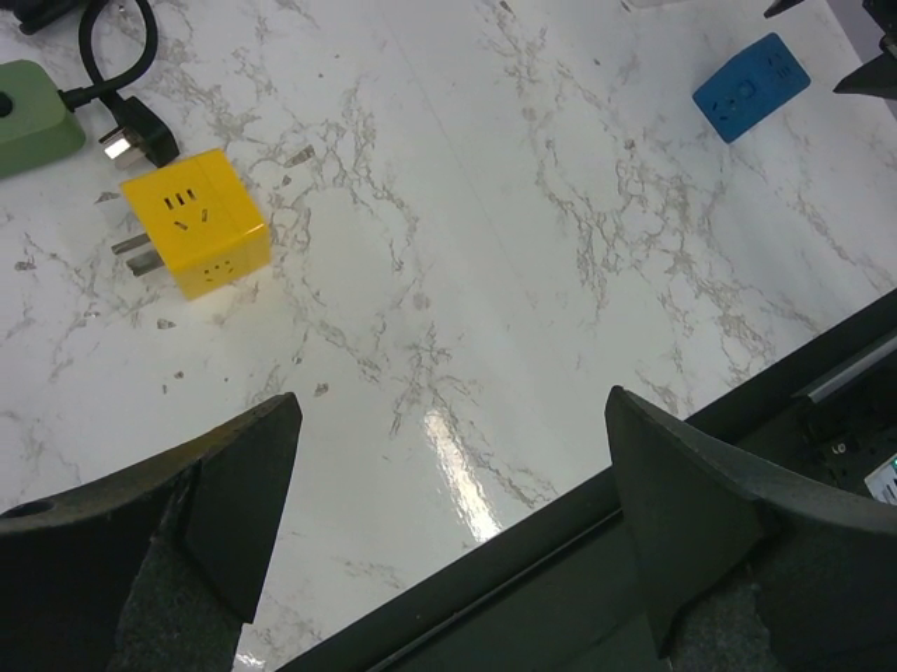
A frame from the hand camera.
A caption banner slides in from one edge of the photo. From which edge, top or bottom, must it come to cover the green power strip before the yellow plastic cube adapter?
top
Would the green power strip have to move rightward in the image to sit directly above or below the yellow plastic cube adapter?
yes
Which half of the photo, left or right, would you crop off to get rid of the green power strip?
left
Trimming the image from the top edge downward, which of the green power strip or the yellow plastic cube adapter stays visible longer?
the yellow plastic cube adapter
